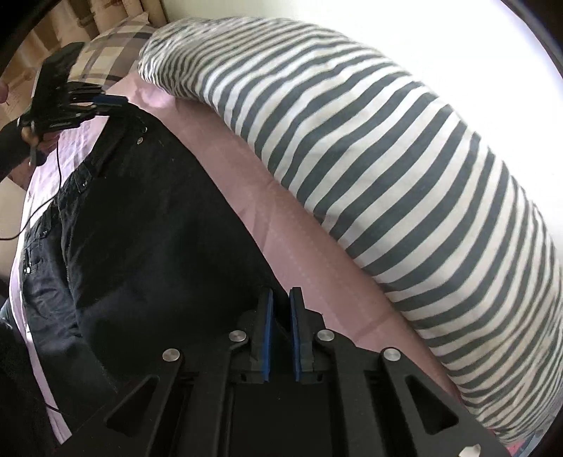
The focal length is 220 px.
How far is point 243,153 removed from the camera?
213 millimetres

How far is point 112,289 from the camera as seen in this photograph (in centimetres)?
13.6

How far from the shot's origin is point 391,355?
6.2 centimetres

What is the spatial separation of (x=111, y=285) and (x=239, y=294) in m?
0.114

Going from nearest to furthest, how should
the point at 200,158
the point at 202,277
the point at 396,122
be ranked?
the point at 396,122, the point at 202,277, the point at 200,158

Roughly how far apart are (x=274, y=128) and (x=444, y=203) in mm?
116

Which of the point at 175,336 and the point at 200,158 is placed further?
the point at 200,158

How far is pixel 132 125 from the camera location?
0.701 feet

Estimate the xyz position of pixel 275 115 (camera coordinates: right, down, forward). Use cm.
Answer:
(-0.3, -8.3, 13.1)

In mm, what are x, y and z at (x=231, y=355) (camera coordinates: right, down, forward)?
(-17, 42, 68)

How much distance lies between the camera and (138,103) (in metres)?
0.293

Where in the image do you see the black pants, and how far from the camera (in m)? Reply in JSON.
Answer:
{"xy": [148, 225], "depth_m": 0.159}

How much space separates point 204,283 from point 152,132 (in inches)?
7.90

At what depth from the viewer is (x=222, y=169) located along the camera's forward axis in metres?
0.211

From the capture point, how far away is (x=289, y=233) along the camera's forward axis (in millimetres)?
177

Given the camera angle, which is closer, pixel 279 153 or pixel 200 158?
pixel 279 153

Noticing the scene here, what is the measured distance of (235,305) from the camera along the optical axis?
140mm

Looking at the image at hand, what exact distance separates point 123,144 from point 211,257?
0.206m

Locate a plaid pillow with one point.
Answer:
[109, 53]
